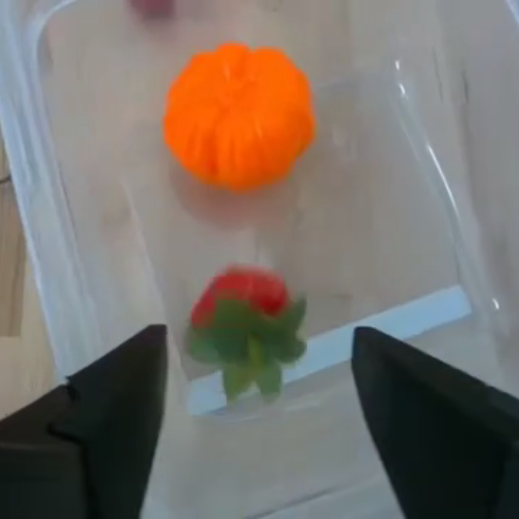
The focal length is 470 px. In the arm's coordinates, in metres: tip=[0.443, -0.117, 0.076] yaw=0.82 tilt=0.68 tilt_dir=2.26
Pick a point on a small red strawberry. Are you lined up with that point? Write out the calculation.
Small red strawberry: pixel (245, 325)
Where the gripper would land if lowered straight down: (245, 358)
Offset right in the picture ≈ 0.000 m
Offset up in the picture ≈ 0.009 m
Picture right, in the arm's axes = (cos(yaw), sin(yaw)) = (cos(0.82), sin(0.82)) = (0.682, 0.731)
Picture up, in the arm's axes = (-sin(yaw), cos(yaw)) = (-0.731, 0.682)
Move = offset right * picture right + offset up * picture up = 0.000 * (0.682, 0.731) + 0.009 * (-0.731, 0.682) = (-0.007, 0.006) m
Target = tip + move = (0.443, -0.117) + (-0.007, 0.006) = (0.436, -0.111) m
Distance to move = sqrt((-0.007)^2 + 0.006^2) = 0.009 m
Lined up (within 0.02 m)? 0.009 < 0.02, so yes
